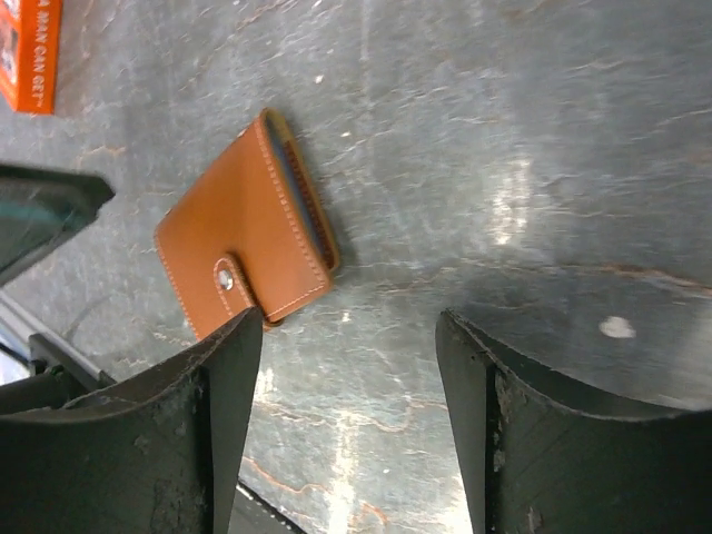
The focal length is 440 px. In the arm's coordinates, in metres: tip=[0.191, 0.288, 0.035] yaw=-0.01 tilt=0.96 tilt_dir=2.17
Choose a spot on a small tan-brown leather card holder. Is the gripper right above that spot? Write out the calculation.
Small tan-brown leather card holder: at (246, 241)
Going straight down, the gripper lands at: (388, 306)
Offset right in the image ≈ -0.059 m
Offset up in the image ≈ 0.023 m
Image right, in the arm's axes = (cos(yaw), sin(yaw)) = (cos(-0.01), sin(-0.01)) = (1.000, -0.010)
Image up, in the arm's axes = (-sin(yaw), cos(yaw)) = (0.010, 1.000)
Move = offset right × image right + offset up × image up = -0.059 × (1.000, -0.010) + 0.023 × (0.010, 1.000) = (-0.059, 0.024) m
New position = tip + move = (0.191, 0.288) + (-0.059, 0.024) = (0.132, 0.312) m
Length of the move = √((-0.059)² + 0.024²) = 0.064 m
Lined up (within 0.02 m)? 0.064 ≥ 0.02, so no
